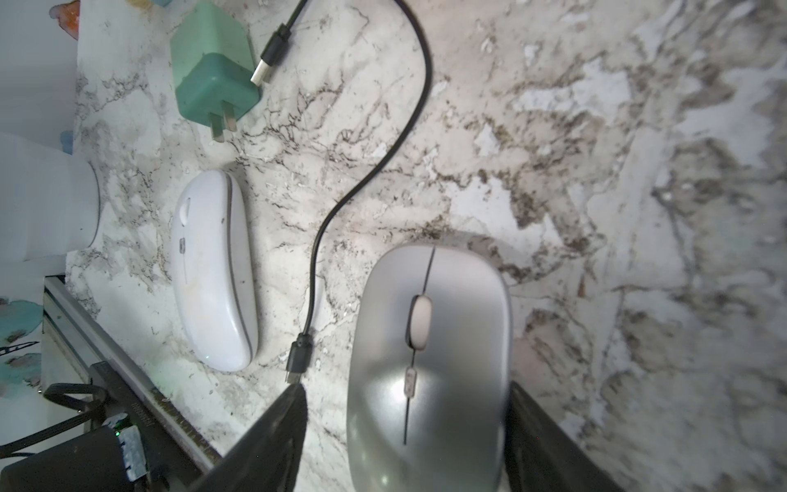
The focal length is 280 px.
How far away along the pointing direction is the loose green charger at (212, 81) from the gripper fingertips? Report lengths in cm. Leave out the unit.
9.6
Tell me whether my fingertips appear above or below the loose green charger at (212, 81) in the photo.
below
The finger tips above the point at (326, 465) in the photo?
yes
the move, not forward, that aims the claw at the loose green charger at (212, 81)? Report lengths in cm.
left by 9.4; up by 9.5
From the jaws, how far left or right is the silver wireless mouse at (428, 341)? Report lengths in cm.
right by 1.0
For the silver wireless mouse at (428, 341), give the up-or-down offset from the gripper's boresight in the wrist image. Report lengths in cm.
up by 2.3
